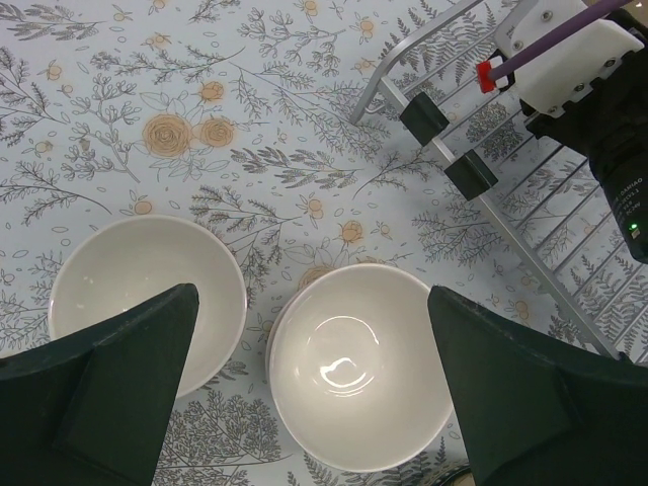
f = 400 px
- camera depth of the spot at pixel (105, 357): 9 cm
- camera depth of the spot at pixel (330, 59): 37 cm
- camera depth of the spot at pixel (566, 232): 37 cm
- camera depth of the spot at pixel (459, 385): 12 cm
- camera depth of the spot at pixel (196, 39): 35 cm
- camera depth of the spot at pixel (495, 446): 10 cm
